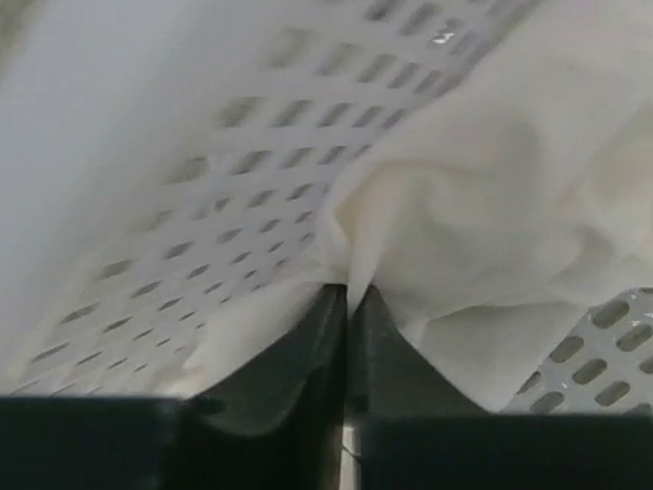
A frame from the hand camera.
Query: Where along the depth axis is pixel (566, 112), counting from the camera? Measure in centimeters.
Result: 12.5 cm
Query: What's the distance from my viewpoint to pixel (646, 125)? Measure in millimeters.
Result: 126 mm
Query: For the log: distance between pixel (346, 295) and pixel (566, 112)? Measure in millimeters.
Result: 62 mm
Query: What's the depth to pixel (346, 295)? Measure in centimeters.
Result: 13.2 cm
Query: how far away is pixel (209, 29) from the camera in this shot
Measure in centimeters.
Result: 7.3 cm
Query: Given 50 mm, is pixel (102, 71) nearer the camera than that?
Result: nope
